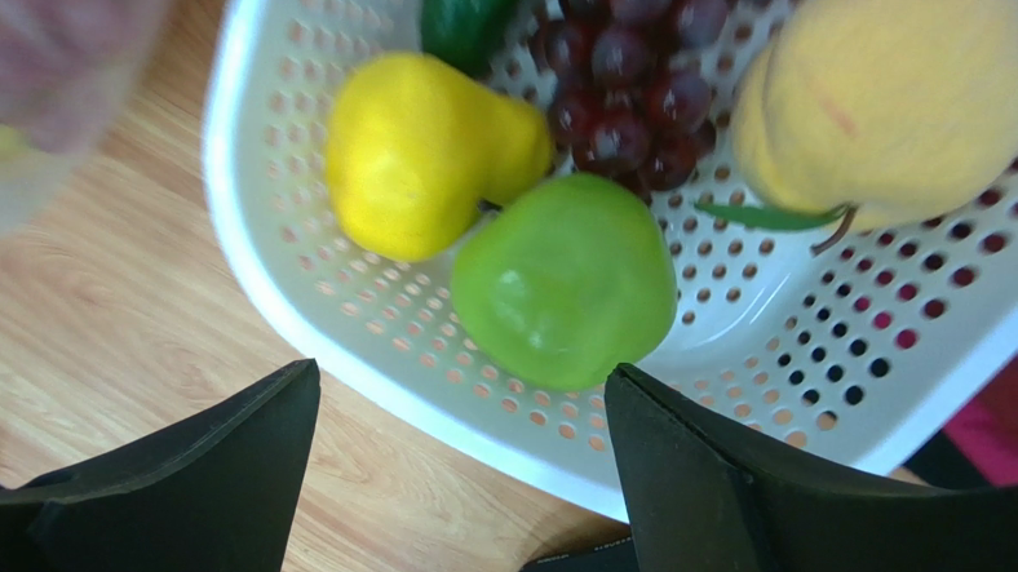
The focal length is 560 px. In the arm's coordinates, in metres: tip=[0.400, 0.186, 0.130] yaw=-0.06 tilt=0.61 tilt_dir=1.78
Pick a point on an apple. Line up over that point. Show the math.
Apple: pixel (565, 284)
Spot straight below the gripper: (482, 322)
Error right in the picture ≈ 0.027 m
Error up in the picture ≈ 0.016 m
Picture right, in the arm's axes = (cos(yaw), sin(yaw)) = (cos(-0.06), sin(-0.06)) = (0.998, -0.060)
Picture up, in the arm's axes = (-sin(yaw), cos(yaw)) = (0.060, 0.998)
Move = error right * picture right + error up * picture up = 0.027 * (0.998, -0.060) + 0.016 * (0.060, 0.998) = (0.028, 0.014) m
Target = tip + move = (0.400, 0.186) + (0.028, 0.014) = (0.428, 0.200) m
Distance to move = sqrt(0.028^2 + 0.014^2) = 0.031 m
Lined up before moving (within 0.02 m)? 0.031 >= 0.02, so no
